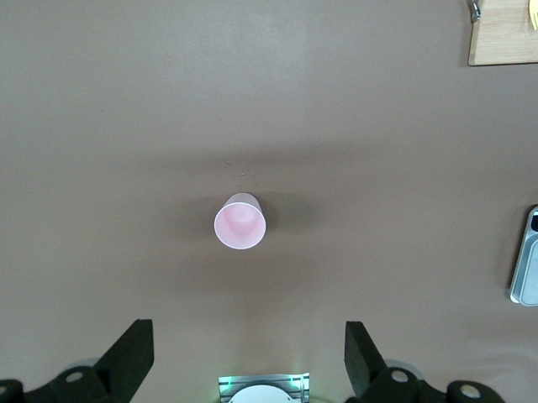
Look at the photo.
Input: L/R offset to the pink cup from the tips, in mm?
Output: For the pink cup: 44 mm left.
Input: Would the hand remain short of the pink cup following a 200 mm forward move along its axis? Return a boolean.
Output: True
